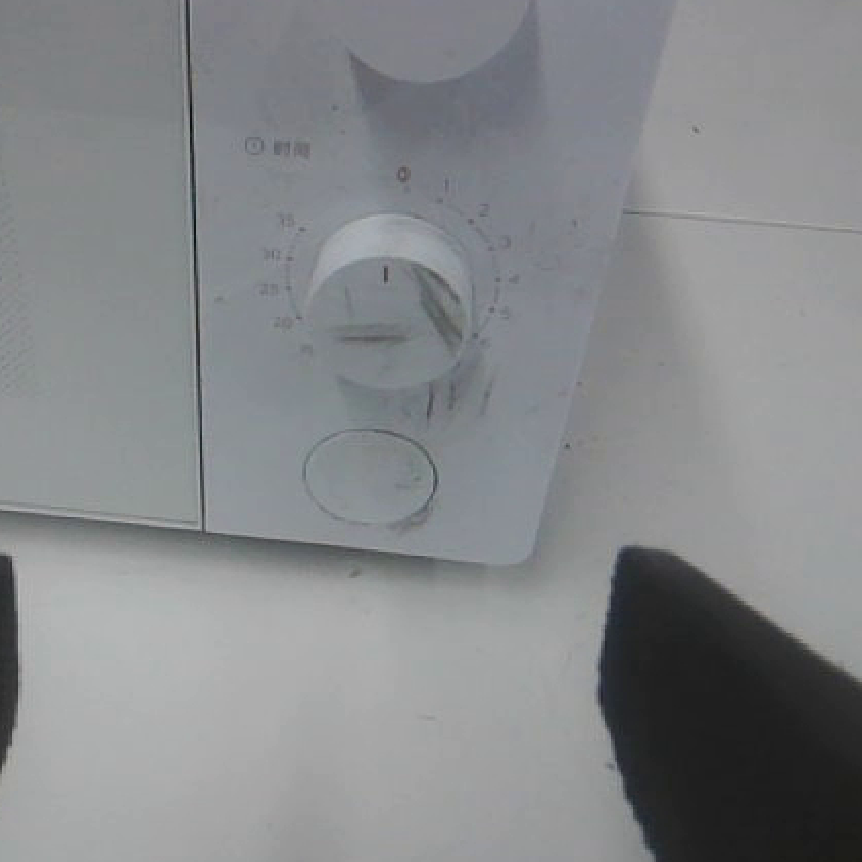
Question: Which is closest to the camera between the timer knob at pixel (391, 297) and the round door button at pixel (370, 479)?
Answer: The timer knob.

